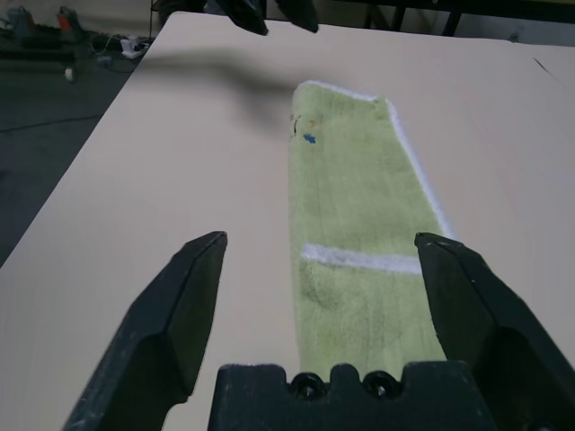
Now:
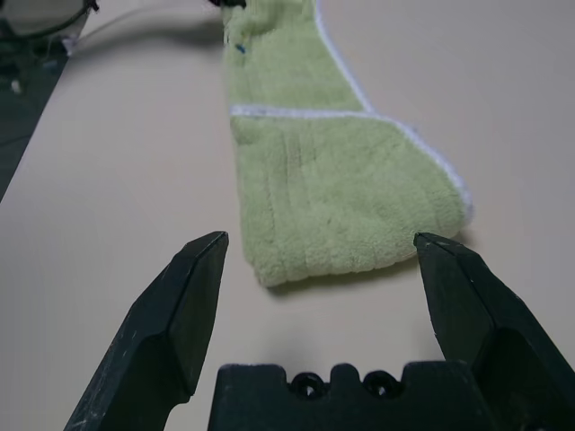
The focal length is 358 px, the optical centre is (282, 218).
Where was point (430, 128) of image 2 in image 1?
hidden
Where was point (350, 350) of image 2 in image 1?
out of view
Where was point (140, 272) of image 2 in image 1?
out of view
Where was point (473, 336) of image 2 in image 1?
on the gripper
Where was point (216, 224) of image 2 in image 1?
hidden
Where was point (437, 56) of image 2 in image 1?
[514, 189]
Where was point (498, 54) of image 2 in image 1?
out of view
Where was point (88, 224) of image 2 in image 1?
[78, 370]
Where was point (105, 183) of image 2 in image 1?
[112, 305]
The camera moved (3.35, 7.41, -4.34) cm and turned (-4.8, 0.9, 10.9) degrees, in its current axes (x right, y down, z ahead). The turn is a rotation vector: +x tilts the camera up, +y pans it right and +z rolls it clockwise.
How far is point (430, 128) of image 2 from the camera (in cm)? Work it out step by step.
Same point in image 1: hidden, so can't triangulate
Estimated depth ~ 28.0 cm
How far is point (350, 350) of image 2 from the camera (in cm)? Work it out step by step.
Same point in image 1: out of view, so can't triangulate
Estimated depth ~ 17.1 cm
